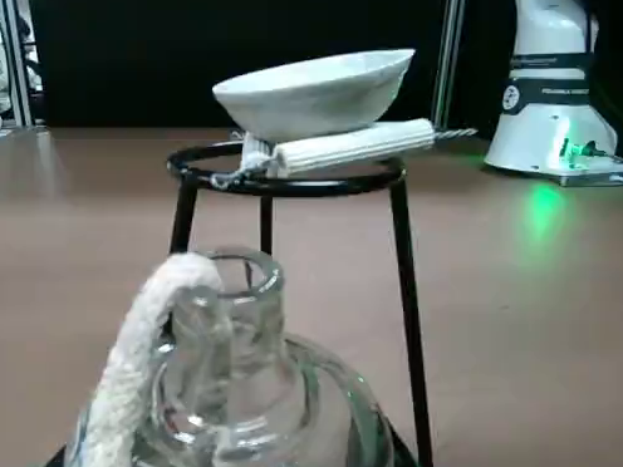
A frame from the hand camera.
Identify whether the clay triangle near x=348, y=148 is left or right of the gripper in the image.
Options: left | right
right

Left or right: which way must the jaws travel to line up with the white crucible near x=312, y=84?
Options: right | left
right

